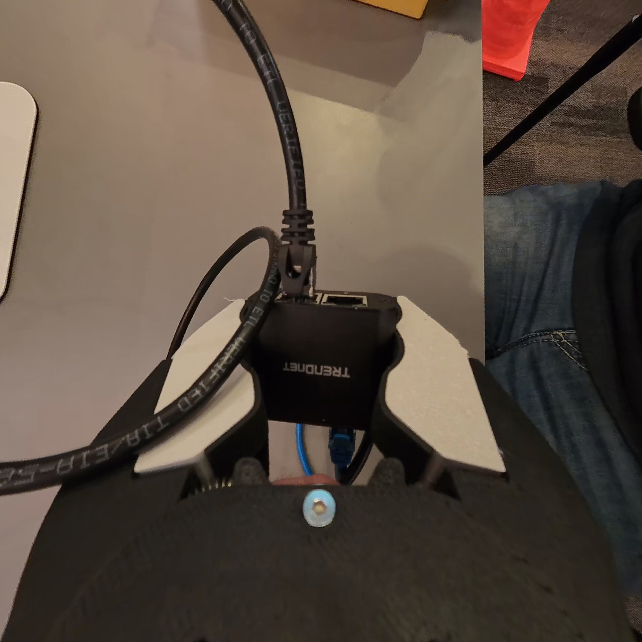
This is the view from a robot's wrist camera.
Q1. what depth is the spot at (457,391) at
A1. 7.6 centimeters.

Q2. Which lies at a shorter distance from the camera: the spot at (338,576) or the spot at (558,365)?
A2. The spot at (338,576).

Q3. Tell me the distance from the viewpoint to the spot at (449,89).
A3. 29.7 centimeters.

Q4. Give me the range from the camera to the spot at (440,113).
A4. 29.3 centimeters.

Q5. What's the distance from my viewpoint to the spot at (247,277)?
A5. 26.1 centimeters.

